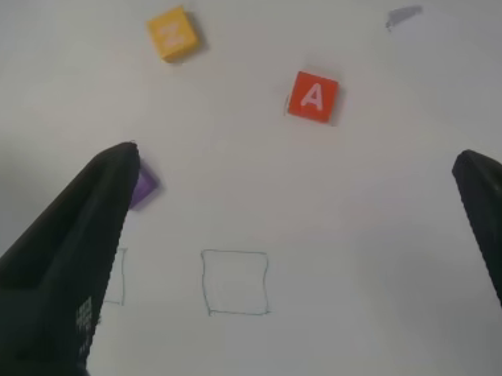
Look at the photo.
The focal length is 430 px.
Query: With the origin at the cube at column 316, row 89 and x increasing to the right in the image, is the yellow block at column 176, row 41's x coordinate positive or negative?
A. positive B. negative
Result: B
Query: Suppose the yellow block at column 176, row 41 is dragged straight away from the cube at column 316, row 89. Which way does it move in the camera's view, left or right?
A. left B. right
Result: A
